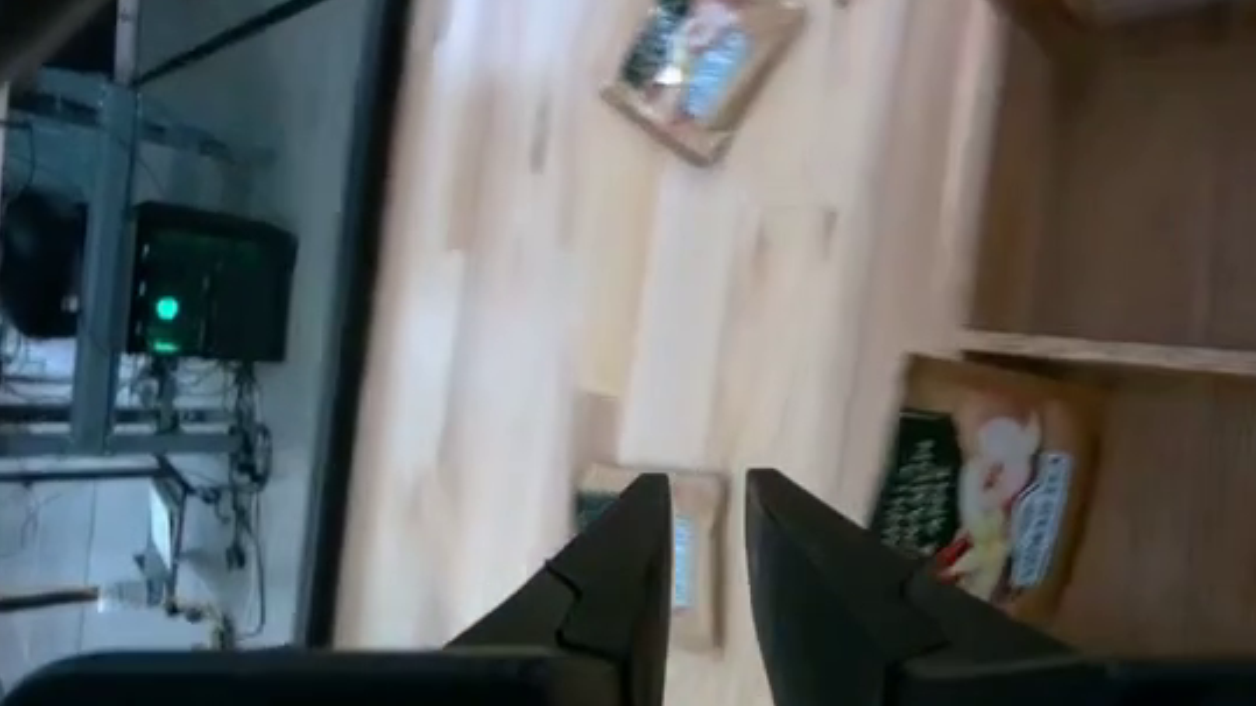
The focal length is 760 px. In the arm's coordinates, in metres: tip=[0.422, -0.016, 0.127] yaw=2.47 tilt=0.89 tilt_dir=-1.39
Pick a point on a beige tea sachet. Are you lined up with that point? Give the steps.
Beige tea sachet: at (979, 492)
Where the gripper would land if lowered straight down: (904, 511)
Error right in the picture ~ 0.010 m
Error up in the picture ~ 0.004 m
Picture right, in the arm's axes = (cos(yaw), sin(yaw)) = (cos(2.47), sin(2.47)) = (-0.783, 0.622)
Picture up, in the arm's axes = (-sin(yaw), cos(yaw)) = (-0.622, -0.783)
Move = error right * picture right + error up * picture up = 0.010 * (-0.783, 0.622) + 0.004 * (-0.622, -0.783) = (-0.010, 0.003) m
Goal = tip + move = (0.422, -0.016) + (-0.010, 0.003) = (0.412, -0.013) m
Distance to move = sqrt((-0.010)**2 + 0.003**2) = 0.010 m
Lined up (within 0.02 m)? 0.010 < 0.02, so yes
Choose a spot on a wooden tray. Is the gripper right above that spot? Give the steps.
Wooden tray: at (1198, 255)
Where the gripper would land if lowered straight down: (904, 511)
Error right in the picture ~ 0.051 m
Error up in the picture ~ 0.058 m
Picture right, in the arm's axes = (cos(yaw), sin(yaw)) = (cos(2.47), sin(2.47)) = (-0.783, 0.622)
Picture up, in the arm's axes = (-sin(yaw), cos(yaw)) = (-0.622, -0.783)
Move = error right * picture right + error up * picture up = 0.051 * (-0.783, 0.622) + 0.058 * (-0.622, -0.783) = (-0.076, -0.014) m
Goal = tip + move = (0.422, -0.016) + (-0.076, -0.014) = (0.346, -0.030) m
Distance to move = sqrt((-0.076)**2 + (-0.014)**2) = 0.077 m
Lined up (within 0.02 m)? 0.077 >= 0.02, so no
